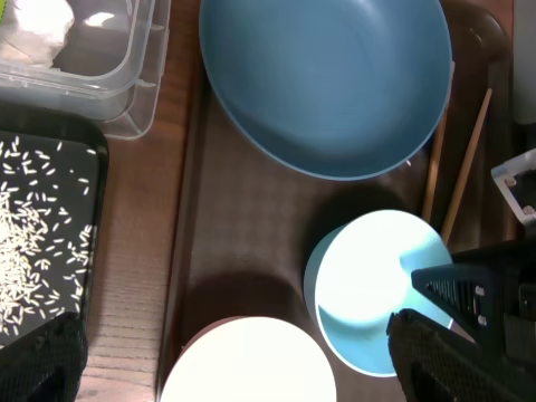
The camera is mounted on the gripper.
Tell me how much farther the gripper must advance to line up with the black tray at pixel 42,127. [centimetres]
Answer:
approximately 17.5 cm
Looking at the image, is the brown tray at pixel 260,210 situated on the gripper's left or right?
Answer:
right
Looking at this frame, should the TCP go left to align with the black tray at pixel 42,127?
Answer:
yep
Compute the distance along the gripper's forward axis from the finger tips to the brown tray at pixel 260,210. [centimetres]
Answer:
approximately 18.7 cm
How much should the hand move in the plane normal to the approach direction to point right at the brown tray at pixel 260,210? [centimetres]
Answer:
right: 2.1 cm / down: 6.2 cm
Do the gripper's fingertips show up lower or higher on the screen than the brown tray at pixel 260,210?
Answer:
lower
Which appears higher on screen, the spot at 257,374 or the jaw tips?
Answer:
the jaw tips
